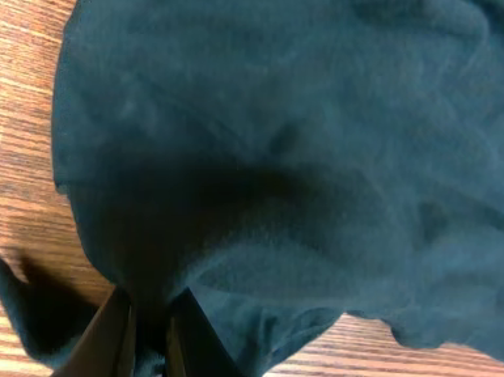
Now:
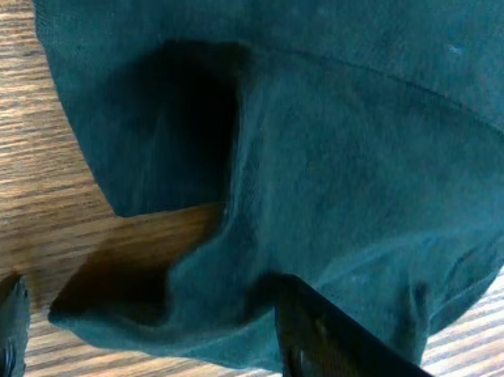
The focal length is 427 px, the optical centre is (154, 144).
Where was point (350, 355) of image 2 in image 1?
on the gripper
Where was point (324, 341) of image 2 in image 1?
on the gripper
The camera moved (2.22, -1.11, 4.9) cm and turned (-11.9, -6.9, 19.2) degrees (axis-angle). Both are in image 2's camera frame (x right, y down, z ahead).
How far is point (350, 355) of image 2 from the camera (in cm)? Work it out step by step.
Match in image 1: it moves with the camera, so can't triangulate
Depth by eye ≈ 6.1 cm
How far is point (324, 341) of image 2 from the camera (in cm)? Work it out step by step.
Match in image 1: it moves with the camera, so can't triangulate
Depth by eye ≈ 6.9 cm
